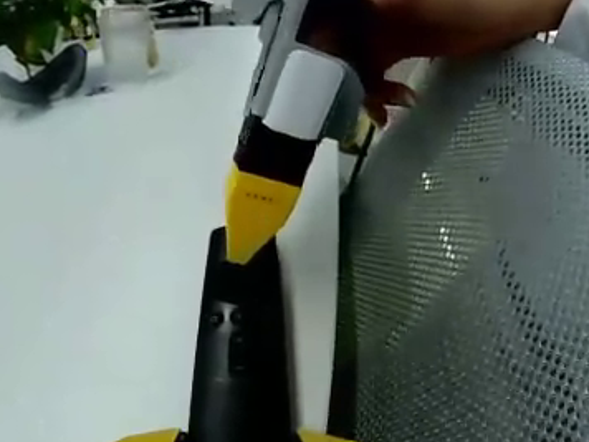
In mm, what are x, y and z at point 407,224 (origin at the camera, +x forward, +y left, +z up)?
(173, -58, -1)

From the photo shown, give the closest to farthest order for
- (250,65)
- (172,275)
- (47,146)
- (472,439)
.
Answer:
(472,439) < (172,275) < (47,146) < (250,65)

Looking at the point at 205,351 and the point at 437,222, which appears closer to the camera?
the point at 205,351

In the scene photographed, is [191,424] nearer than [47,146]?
Yes

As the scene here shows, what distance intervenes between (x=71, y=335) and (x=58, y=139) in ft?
0.954

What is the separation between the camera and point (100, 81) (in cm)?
53.3

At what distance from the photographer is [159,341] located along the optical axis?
0.495ft

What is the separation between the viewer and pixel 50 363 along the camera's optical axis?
0.425 ft

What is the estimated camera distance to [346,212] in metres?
0.235

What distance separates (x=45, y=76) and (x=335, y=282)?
60.3 centimetres

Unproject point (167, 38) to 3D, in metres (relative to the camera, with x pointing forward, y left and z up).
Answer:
(0.966, 0.381, 0.598)

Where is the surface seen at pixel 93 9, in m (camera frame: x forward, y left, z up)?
(0.476, 0.343, 0.402)

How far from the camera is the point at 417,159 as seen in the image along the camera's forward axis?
18.1 cm

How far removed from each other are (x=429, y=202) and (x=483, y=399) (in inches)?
3.78

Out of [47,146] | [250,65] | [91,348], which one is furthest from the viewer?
[250,65]

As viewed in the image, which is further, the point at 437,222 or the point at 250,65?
the point at 250,65

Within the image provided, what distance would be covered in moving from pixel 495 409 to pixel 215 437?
94mm

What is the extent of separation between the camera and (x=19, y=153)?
0.310 metres

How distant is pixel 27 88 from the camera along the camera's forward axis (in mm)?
387

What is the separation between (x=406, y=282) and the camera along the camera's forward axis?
15.9 cm

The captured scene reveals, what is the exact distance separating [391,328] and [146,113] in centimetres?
37.4

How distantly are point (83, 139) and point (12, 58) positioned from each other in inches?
13.42

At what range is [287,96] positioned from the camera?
119 millimetres
